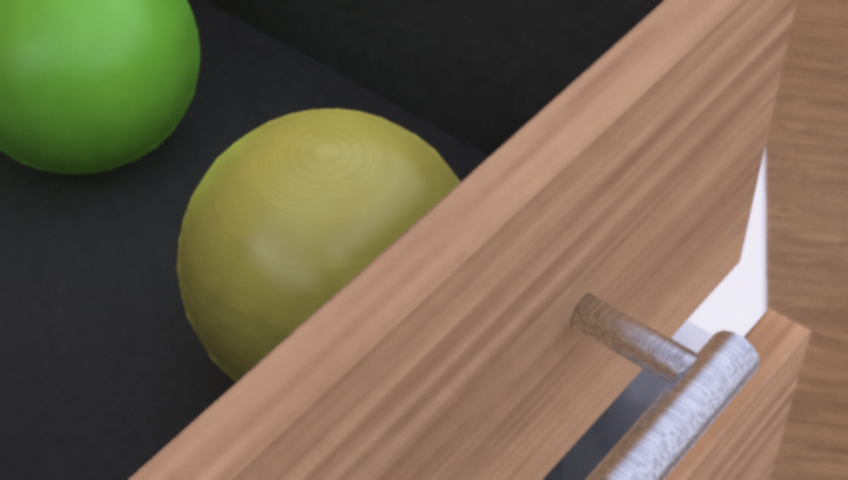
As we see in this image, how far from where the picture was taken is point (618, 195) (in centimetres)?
31.7

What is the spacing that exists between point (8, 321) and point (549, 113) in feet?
0.524

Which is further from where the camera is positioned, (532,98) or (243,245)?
(532,98)

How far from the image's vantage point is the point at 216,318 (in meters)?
0.338

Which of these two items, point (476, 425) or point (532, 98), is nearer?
point (476, 425)

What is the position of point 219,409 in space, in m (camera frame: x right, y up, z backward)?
(-0.031, -0.026, -0.250)

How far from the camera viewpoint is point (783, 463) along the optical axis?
1.773 m

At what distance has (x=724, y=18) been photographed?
31.8 cm

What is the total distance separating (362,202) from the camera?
1.081 ft

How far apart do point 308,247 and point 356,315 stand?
0.213 feet

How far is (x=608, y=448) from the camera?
0.476 m

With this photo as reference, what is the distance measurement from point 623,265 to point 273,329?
7.3 cm

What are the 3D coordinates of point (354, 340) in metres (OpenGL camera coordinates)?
(-0.011, -0.016, -0.260)

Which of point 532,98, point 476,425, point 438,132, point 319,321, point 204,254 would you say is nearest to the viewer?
point 319,321

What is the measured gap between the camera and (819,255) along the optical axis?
1.984 m

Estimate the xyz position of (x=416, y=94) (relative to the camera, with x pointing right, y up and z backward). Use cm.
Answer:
(-0.2, 3.9, -43.6)

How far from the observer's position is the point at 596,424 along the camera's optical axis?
472mm

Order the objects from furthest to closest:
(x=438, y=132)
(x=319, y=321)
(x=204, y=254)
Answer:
(x=438, y=132) > (x=204, y=254) > (x=319, y=321)

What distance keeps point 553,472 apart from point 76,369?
143 millimetres

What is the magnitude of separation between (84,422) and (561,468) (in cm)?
13.6

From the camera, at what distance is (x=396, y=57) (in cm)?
43.2
